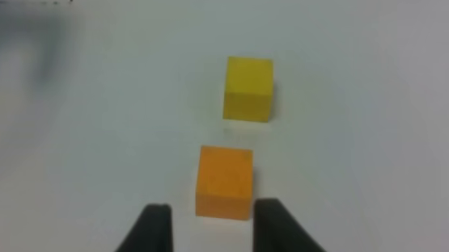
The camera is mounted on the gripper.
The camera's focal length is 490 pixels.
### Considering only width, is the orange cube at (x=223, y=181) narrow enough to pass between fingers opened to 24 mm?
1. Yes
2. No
2. No

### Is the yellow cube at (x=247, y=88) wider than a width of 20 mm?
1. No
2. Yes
2. Yes

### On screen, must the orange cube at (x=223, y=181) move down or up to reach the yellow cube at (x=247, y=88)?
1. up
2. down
1. up

